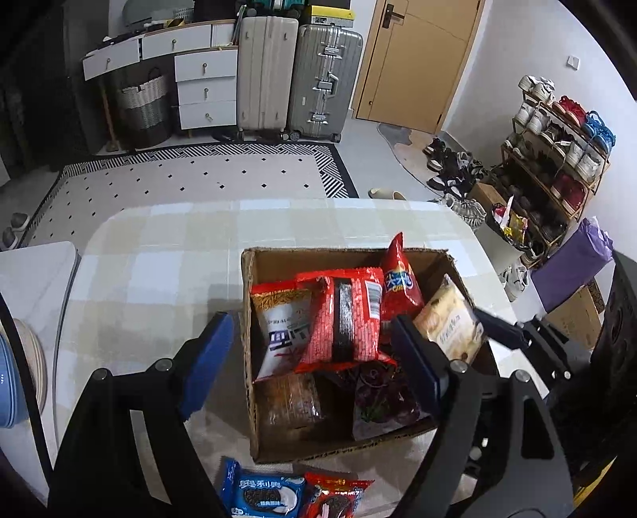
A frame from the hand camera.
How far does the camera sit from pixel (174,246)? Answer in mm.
roughly 332 mm
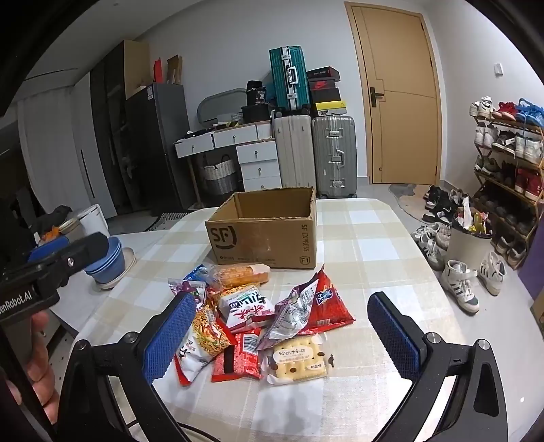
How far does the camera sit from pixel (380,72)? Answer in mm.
roughly 1671 mm
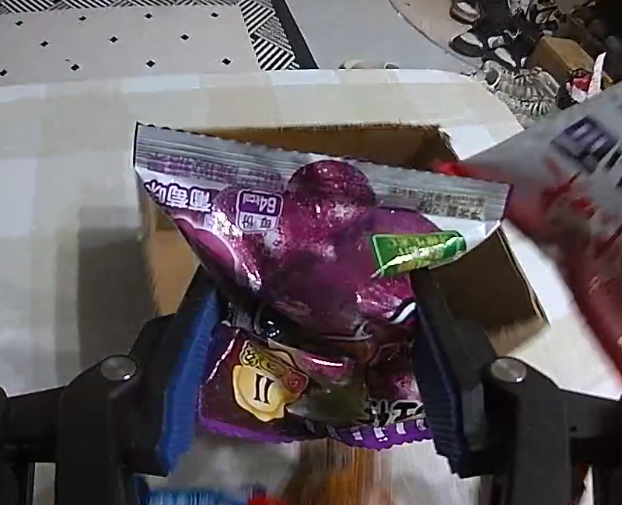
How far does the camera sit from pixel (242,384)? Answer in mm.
roughly 118 mm
